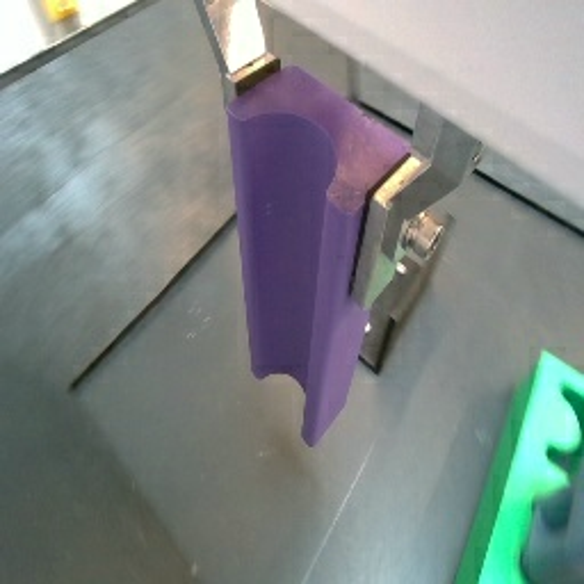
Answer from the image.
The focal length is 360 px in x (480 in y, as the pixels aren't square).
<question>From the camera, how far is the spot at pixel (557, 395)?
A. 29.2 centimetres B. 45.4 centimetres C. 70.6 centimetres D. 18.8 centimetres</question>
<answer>A</answer>
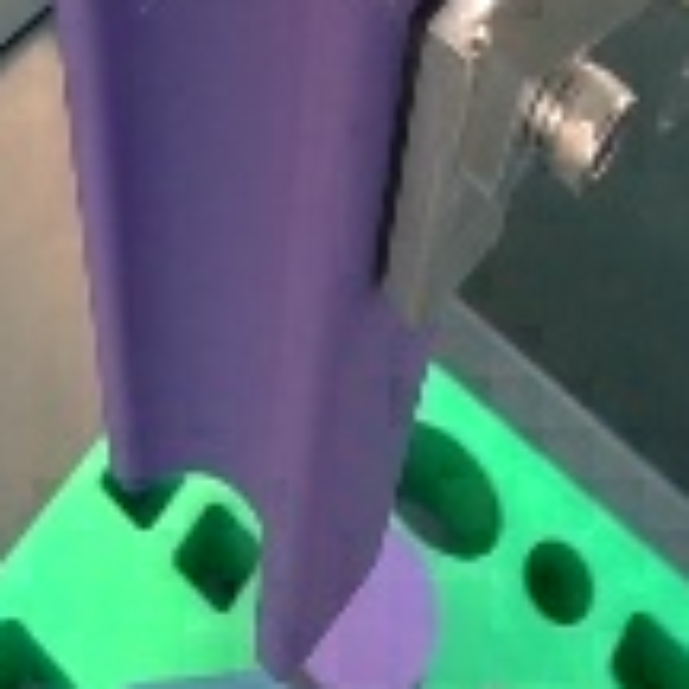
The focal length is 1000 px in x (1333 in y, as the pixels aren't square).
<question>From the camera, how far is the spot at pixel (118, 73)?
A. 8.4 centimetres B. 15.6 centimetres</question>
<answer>B</answer>
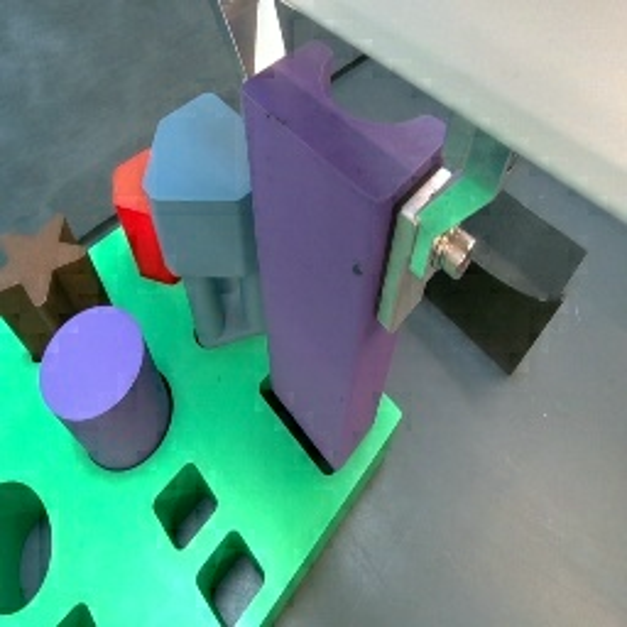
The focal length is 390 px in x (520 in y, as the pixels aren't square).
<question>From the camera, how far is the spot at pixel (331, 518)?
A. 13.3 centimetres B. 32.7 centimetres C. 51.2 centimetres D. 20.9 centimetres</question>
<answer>D</answer>
